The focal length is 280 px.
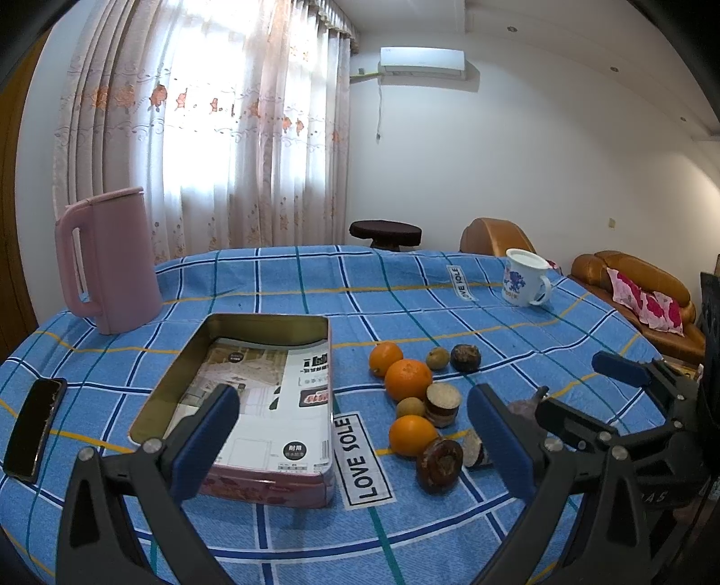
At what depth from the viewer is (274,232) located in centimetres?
170.9

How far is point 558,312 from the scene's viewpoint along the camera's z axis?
0.44 meters

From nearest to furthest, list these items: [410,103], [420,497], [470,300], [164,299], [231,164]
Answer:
1. [420,497]
2. [164,299]
3. [470,300]
4. [231,164]
5. [410,103]

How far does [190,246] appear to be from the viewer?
3.695ft

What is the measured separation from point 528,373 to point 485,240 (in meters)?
1.37

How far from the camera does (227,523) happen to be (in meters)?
0.13

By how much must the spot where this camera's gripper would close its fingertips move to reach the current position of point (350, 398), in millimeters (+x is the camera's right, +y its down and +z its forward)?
(-1, 54, 130)

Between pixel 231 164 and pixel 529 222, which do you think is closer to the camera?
pixel 231 164

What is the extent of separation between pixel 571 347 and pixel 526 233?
2.44m

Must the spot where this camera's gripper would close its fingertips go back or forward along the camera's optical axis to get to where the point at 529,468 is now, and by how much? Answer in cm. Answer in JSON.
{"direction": "back", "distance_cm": 7.4}

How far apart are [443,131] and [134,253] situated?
266.0 cm

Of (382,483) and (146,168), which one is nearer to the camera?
(382,483)

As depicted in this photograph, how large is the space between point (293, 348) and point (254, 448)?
148mm

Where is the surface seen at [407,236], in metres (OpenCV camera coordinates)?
(0.446, -0.571, 2.136)

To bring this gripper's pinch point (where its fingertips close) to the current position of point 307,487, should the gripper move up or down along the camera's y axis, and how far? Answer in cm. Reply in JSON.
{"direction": "down", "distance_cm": 7.3}

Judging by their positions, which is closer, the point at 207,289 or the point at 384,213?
the point at 207,289

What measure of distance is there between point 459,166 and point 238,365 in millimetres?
2626

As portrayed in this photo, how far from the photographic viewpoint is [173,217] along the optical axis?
96.3cm

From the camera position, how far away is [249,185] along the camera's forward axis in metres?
1.30

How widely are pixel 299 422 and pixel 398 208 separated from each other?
260.5 centimetres

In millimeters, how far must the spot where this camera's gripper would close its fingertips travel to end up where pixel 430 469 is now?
103

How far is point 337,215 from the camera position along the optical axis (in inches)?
98.00

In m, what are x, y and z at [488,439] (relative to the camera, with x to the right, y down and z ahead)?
(0.051, 0.049, 0.085)

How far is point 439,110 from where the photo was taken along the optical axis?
2.01 metres

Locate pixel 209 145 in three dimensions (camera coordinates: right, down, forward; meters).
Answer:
(-0.685, -0.778, 1.016)

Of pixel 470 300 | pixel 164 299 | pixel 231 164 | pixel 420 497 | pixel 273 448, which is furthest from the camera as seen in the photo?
pixel 231 164

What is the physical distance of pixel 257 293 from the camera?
1.465 ft
